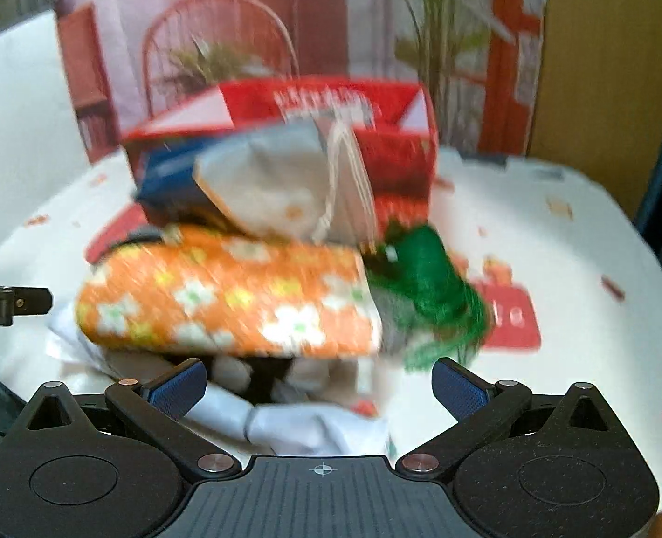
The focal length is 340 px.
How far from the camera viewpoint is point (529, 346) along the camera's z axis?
251mm

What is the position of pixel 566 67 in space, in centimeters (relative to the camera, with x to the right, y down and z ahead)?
(48.1, -41.1, 49.5)

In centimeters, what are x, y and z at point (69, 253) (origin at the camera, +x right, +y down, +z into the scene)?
(-35.2, -2.3, 37.3)

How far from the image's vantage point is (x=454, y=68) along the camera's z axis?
0.594 metres

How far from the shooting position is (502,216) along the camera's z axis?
40.3 cm

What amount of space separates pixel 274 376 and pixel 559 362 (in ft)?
0.746

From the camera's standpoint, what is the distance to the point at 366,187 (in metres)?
0.238

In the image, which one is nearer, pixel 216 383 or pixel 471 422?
pixel 471 422

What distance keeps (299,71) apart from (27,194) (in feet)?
3.607

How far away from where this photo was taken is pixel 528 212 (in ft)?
1.352

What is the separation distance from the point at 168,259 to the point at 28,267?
330 mm

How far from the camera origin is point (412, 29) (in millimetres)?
563

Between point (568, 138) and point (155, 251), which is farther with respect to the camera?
point (568, 138)

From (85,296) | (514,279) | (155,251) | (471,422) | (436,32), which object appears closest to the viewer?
(471,422)

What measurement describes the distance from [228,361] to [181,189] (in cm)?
12.2

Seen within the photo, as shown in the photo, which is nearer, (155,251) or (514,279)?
(155,251)

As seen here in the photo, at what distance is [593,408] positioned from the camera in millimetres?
67

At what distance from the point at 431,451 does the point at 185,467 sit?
4.8 centimetres

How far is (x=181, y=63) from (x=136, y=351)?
77.9cm

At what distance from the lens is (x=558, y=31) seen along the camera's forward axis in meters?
0.456

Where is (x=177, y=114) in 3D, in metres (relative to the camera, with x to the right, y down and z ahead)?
(-0.196, -0.201, 0.386)

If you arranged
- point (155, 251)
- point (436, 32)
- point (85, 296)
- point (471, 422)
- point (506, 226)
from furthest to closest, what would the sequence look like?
point (436, 32) → point (506, 226) → point (155, 251) → point (85, 296) → point (471, 422)

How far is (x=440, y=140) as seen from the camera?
27.76 inches
